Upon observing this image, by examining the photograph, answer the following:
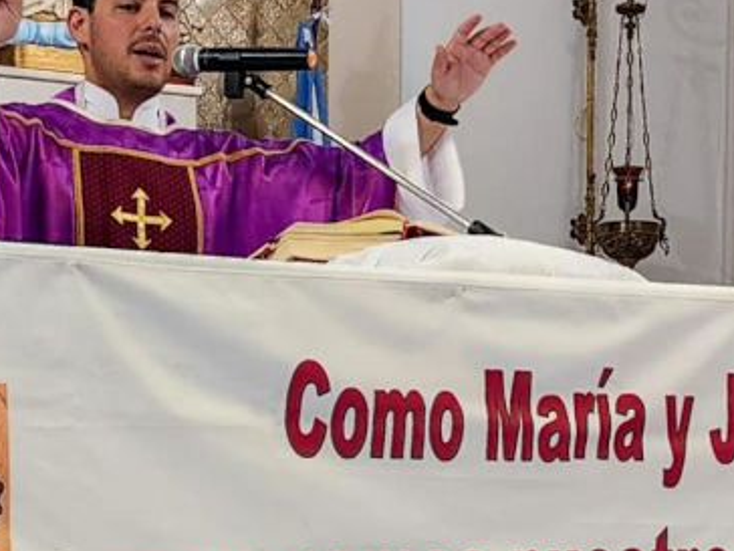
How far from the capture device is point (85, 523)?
7.19 feet

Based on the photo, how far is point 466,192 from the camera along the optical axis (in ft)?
18.1

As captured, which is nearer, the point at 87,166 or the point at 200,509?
the point at 200,509

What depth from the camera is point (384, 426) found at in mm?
2387

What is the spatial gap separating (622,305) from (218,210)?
1.21 meters

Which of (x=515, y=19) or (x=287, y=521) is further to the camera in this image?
(x=515, y=19)

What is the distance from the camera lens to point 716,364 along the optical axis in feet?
8.71

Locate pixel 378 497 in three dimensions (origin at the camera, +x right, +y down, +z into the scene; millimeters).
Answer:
(15, 287, 2390)

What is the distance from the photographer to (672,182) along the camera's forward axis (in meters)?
5.88

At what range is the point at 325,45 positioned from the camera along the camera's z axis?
6.48 meters

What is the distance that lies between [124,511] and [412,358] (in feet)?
1.47

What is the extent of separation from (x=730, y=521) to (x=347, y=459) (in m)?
0.62

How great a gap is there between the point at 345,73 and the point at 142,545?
10.9ft

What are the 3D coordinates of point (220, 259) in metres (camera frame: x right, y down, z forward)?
(-0.18, -0.02, 2.30)

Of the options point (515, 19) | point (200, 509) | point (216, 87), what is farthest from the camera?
point (216, 87)

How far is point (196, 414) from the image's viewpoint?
7.46 ft

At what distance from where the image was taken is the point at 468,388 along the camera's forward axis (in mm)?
2458

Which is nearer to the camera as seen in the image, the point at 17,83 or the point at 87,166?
the point at 87,166

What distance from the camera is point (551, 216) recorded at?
562cm

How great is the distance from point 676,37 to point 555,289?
353 cm

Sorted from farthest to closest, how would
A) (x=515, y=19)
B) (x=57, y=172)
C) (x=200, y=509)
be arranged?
(x=515, y=19), (x=57, y=172), (x=200, y=509)

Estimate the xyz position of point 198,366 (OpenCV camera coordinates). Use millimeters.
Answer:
(-208, 112, 2280)

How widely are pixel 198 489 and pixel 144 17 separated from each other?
5.56 feet
